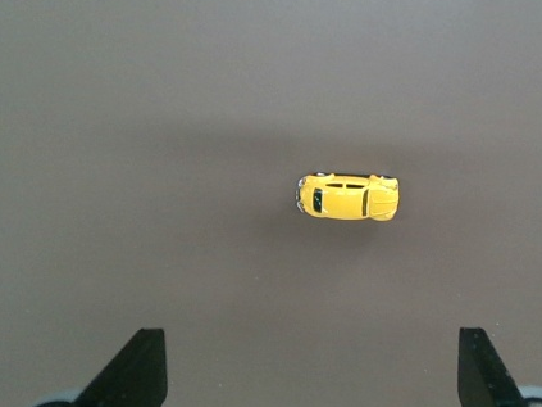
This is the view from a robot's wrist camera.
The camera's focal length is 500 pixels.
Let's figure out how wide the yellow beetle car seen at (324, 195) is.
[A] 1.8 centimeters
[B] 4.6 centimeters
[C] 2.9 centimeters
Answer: [B] 4.6 centimeters
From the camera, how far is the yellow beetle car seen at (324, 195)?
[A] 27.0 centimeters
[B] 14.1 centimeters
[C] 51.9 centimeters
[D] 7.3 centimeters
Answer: [C] 51.9 centimeters
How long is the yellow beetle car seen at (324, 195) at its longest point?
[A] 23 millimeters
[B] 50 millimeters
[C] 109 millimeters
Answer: [C] 109 millimeters
